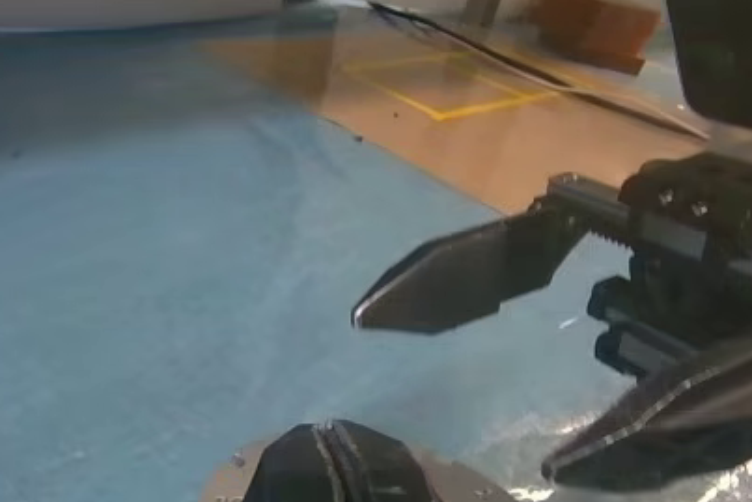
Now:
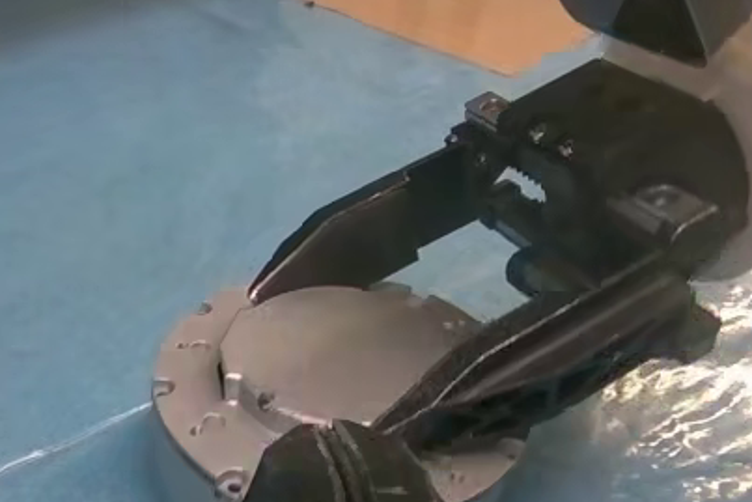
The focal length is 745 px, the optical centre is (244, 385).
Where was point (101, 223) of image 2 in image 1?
[159, 335]
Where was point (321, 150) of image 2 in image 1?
hidden
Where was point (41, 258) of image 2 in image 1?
[100, 364]
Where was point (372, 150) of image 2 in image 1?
hidden
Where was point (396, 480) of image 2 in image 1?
on the gripper
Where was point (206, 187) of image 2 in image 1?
[259, 311]
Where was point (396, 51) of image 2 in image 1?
[438, 196]
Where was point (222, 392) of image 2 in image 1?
out of view
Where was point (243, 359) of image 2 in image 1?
out of view
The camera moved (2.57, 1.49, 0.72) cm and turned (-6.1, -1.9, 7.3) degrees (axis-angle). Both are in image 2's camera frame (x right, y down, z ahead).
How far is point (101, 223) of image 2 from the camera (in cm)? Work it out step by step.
Match in image 1: (159, 335)
Lens distortion: small
Without the rotation = (159, 335) rotated by (6.1, 1.9, -7.3) degrees = (172, 265)
Disparity in x = 172 − 101 = 71 px
Pixels from centre = 172 − 244 = -72 px
Depth = (focal length × move right − pixels from centre × move ahead) ÷ disparity = (745 × 2.57 − (-72) × 0.72) ÷ 71 = (1914.65 − (-51.84)) ÷ 71 = 1966.49 ÷ 71 = 27.7 cm
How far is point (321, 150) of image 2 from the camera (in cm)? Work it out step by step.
Match in image 1: hidden, so can't triangulate
Depth by eye ≈ 32.1 cm
